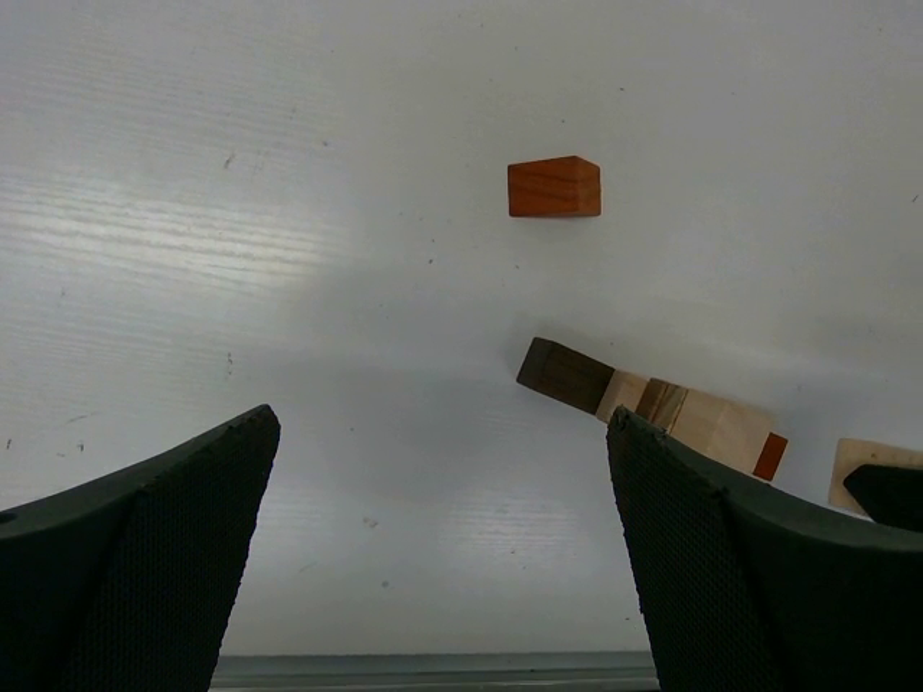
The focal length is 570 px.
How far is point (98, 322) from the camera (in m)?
0.283
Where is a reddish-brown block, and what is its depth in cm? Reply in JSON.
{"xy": [553, 186], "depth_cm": 31.4}
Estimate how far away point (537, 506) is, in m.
0.355
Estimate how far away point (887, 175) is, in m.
0.394
